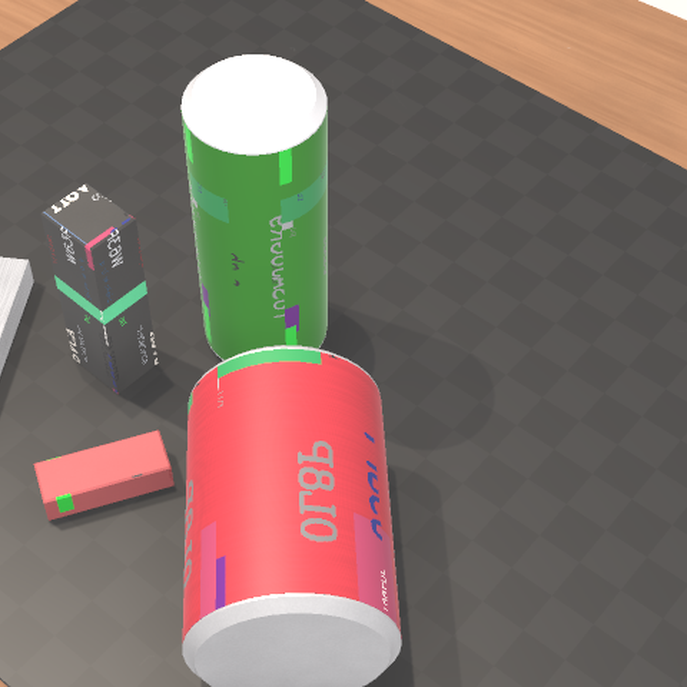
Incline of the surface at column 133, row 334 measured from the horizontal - 90 deg
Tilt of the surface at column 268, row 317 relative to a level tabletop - 90 deg
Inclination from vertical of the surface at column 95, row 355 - 0 deg
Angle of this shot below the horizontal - 51 deg
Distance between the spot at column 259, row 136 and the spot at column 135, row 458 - 5.6 in
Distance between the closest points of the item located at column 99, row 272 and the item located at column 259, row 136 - 0.9 in
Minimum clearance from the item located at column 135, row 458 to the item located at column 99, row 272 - 1.3 in
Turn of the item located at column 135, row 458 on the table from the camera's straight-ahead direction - 70 deg
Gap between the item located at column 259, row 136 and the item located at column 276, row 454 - 1.5 in
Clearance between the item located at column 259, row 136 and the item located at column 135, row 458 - 1.9 in
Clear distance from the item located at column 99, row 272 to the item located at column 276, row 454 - 1.9 in
